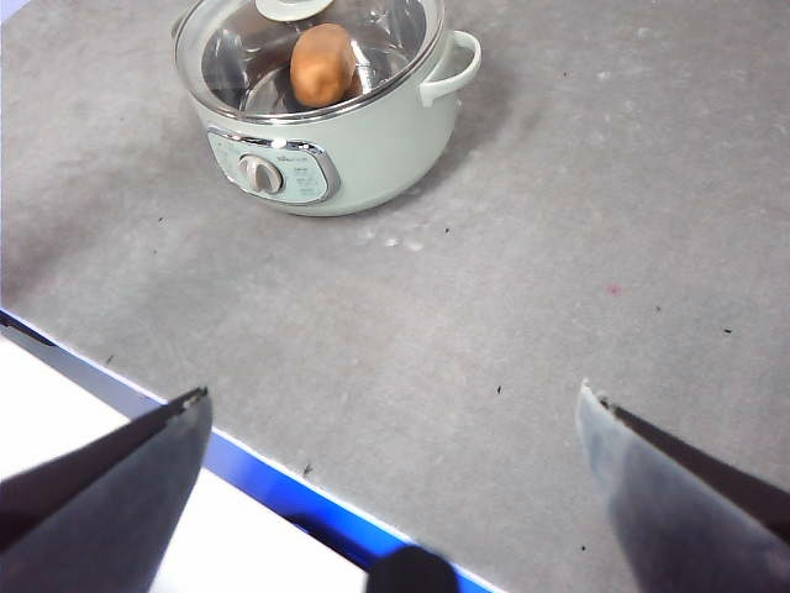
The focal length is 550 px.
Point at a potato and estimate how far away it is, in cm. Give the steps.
Location: (320, 66)
Endpoints: (290, 66), (356, 66)
Span in the image = 356 − 290 = 66 px
Actual span ≈ 6.4 cm
Depth = focal length × actual span ÷ span in the image = 550 × 6.4 ÷ 66 = 53.3 cm
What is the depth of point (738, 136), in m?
0.531
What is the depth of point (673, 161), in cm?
52.7
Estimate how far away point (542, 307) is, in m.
0.472
